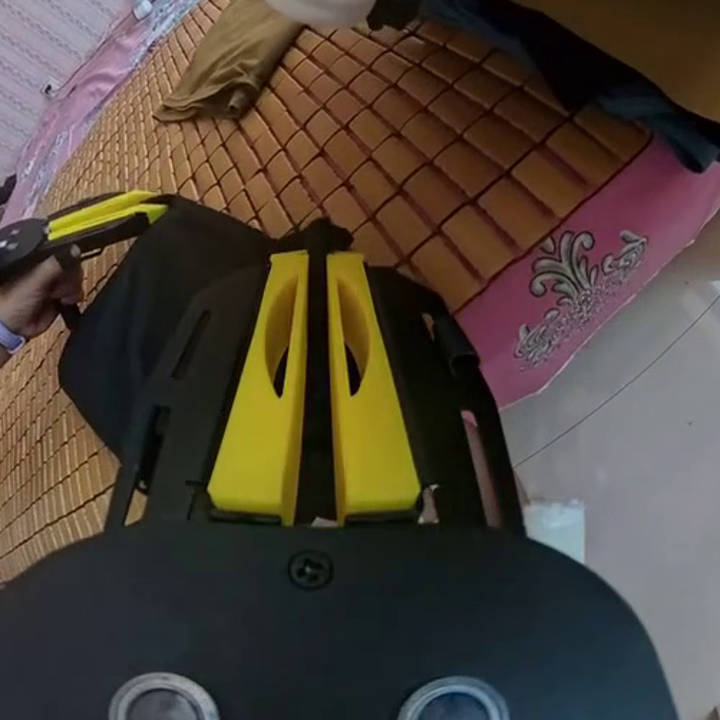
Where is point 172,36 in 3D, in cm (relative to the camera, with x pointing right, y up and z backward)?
(-34.9, 58.8, -53.4)

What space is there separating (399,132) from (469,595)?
0.850 ft

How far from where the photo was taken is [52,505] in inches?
15.09

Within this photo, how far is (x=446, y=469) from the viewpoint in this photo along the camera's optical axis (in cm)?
7.0

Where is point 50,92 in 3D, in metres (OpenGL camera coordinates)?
(-1.429, 1.147, -1.217)

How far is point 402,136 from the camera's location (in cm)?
23.6

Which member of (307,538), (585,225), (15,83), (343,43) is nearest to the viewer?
(307,538)

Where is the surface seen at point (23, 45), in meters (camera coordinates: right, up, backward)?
(-1.459, 1.261, -0.972)

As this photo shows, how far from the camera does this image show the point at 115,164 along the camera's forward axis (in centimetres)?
49.1

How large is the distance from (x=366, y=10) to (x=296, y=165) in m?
0.177

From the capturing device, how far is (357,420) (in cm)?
7.5

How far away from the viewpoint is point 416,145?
228 millimetres

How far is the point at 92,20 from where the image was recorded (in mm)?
1054

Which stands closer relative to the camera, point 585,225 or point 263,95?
point 585,225

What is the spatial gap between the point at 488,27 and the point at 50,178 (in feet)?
3.365

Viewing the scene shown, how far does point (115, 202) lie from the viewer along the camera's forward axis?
1.001 feet

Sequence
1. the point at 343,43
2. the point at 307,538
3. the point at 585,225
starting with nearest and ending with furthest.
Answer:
the point at 307,538 → the point at 585,225 → the point at 343,43

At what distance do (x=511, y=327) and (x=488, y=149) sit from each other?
0.348 ft

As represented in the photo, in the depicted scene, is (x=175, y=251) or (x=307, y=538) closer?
(x=307, y=538)

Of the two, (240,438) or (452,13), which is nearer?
(240,438)

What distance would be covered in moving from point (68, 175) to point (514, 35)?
0.852 metres

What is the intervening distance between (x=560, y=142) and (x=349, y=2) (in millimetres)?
140

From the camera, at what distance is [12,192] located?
1077 mm
